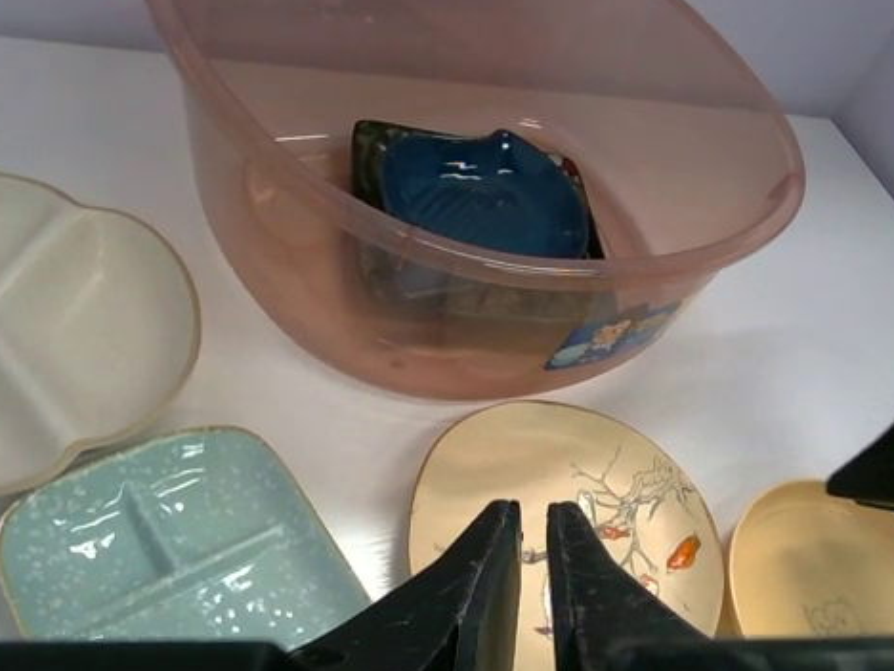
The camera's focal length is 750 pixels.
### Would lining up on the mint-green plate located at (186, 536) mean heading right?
no

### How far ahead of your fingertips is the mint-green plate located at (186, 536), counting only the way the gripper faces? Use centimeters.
Close to 11.3cm.

